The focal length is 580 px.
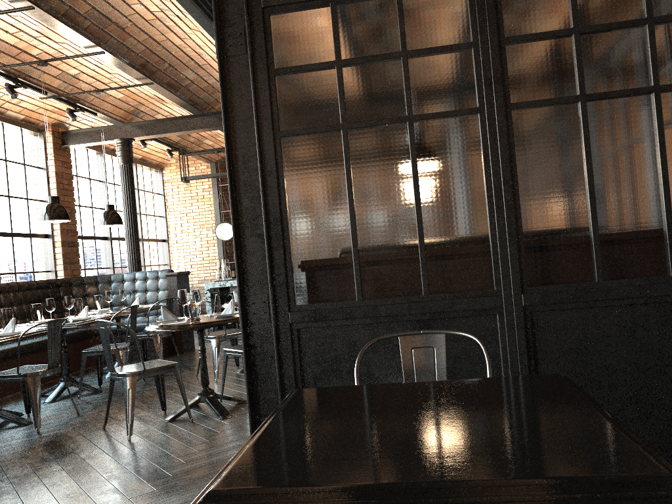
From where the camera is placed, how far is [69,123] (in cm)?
917

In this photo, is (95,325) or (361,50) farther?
(95,325)

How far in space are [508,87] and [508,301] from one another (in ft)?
3.18

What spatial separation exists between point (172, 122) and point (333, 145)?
674 cm

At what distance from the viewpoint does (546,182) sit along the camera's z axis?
104 inches

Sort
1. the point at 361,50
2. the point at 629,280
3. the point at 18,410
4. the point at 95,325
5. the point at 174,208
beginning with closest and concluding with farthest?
the point at 629,280 < the point at 361,50 < the point at 18,410 < the point at 95,325 < the point at 174,208

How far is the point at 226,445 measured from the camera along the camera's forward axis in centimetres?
379

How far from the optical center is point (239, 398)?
16.1 ft

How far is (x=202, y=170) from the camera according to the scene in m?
12.9

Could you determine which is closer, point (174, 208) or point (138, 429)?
point (138, 429)

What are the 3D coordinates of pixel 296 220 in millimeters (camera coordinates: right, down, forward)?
(-187, -149, 2789)

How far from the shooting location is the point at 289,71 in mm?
2776

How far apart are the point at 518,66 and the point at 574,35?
27cm

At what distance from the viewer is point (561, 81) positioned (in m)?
2.62

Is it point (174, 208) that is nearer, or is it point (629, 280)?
point (629, 280)

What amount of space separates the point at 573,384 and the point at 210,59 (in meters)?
6.42

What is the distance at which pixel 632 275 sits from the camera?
8.46 ft

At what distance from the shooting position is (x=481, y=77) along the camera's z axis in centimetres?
265

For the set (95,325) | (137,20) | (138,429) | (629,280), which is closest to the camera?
(629,280)

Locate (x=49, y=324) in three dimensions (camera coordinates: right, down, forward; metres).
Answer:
(-2.32, 0.59, 4.72)

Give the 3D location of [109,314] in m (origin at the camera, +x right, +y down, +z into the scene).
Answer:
(-2.59, 0.71, 6.65)

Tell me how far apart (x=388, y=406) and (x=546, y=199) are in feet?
5.02

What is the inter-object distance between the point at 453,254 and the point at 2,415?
164 inches
